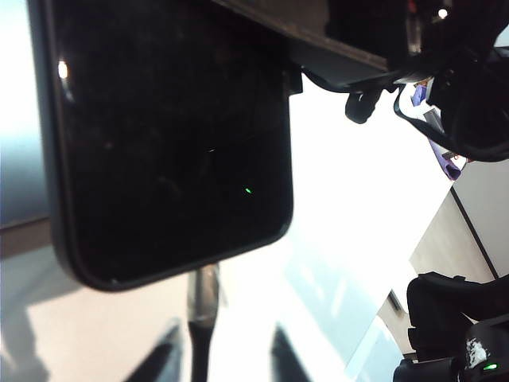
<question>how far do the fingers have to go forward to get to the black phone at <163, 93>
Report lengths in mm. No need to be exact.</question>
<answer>32 millimeters</answer>
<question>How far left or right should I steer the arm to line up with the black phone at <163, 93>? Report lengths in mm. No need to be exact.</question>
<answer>left: 17 millimeters</answer>
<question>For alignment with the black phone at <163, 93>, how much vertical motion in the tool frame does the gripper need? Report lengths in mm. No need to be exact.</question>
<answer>up: 55 millimeters</answer>
